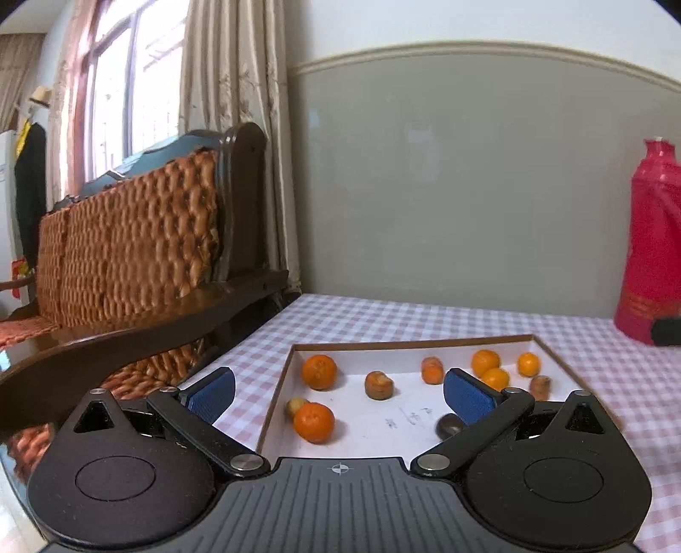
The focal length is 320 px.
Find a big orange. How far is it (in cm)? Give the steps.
Pixel: (320, 369)
Opposite edges: (315, 389), (322, 354)
Span in pixels = sqrt((322 - 315)^2 + (389 - 354)^2) = 36 px
Actual span ≈ 4.3 cm
Depth = focal length * actual span / span in pixels = 320 * 4.3 / 36 = 38.2 cm
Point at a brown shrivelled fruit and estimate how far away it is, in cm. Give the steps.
Pixel: (379, 386)
Opposite edges: (364, 385), (393, 385)
Span in pixels = 393 - 364 = 29 px
Actual span ≈ 3.2 cm
Depth = focal length * actual span / span in pixels = 320 * 3.2 / 29 = 35.3 cm
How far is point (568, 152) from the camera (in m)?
0.459
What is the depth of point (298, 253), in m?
0.764
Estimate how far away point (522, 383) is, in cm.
34.4
